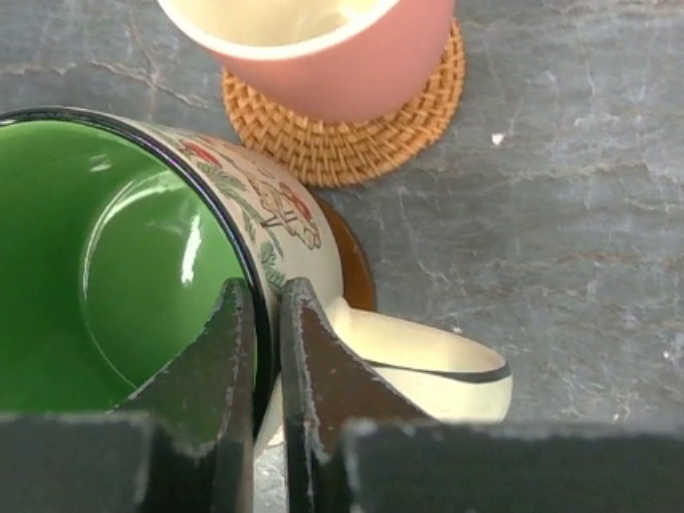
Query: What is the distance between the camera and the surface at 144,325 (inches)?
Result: 8.0 in.
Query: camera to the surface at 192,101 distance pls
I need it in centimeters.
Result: 29.4 cm.
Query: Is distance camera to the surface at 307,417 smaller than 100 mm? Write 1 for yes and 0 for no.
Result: 1
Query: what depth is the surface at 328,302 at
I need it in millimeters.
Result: 189 mm.
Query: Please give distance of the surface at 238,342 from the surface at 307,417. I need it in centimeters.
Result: 3.0 cm.
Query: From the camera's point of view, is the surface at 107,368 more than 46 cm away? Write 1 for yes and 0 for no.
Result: 0
